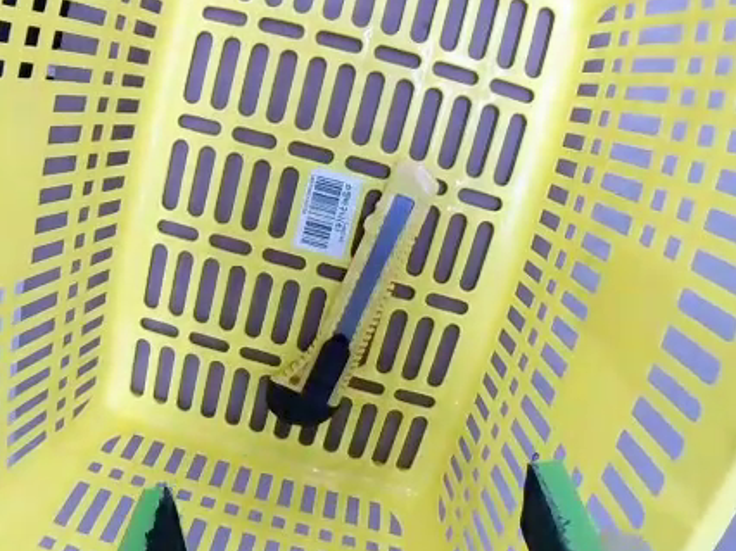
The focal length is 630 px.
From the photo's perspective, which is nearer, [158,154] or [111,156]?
[111,156]

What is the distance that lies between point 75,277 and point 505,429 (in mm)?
201

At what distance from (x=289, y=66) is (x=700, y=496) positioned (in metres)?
0.243

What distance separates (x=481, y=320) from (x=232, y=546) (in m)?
0.162

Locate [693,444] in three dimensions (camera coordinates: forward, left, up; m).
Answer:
(0.148, -0.088, -0.044)

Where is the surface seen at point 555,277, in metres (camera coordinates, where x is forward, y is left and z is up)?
(0.254, -0.079, 0.000)

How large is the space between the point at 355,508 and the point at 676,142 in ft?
0.774

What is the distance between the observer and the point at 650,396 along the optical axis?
171 mm

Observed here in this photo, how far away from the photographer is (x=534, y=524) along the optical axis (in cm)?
12.6

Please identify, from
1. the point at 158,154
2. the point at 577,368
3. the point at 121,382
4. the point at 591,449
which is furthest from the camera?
the point at 121,382

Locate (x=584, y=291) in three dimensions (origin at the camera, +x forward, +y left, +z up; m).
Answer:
(0.228, -0.082, -0.005)

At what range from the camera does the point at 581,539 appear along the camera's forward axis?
0.106 m

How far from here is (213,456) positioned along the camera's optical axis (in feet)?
1.039

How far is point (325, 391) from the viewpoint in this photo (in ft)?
1.008

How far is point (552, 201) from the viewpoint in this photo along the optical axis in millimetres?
276

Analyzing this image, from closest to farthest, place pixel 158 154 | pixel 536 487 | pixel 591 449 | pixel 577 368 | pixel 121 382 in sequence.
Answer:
pixel 536 487 → pixel 591 449 → pixel 577 368 → pixel 158 154 → pixel 121 382

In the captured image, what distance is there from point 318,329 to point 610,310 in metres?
0.152

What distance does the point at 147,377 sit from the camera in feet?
1.054

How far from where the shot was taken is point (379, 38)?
0.901ft

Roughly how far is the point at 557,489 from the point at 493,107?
8.06 inches

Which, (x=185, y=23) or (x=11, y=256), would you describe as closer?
(x=11, y=256)

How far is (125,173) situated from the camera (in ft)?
0.911
